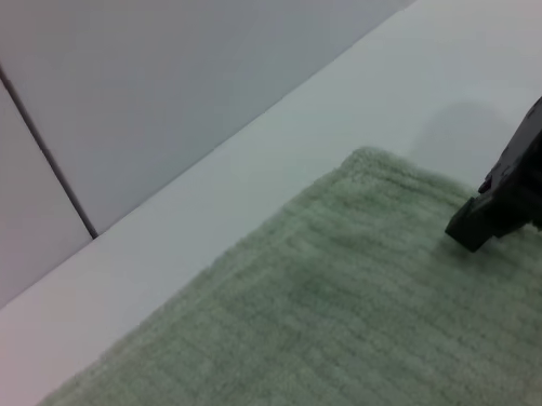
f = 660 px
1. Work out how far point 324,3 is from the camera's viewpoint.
About 50.4 cm.
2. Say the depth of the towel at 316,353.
About 32.2 cm.
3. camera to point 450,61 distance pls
About 49.9 cm.
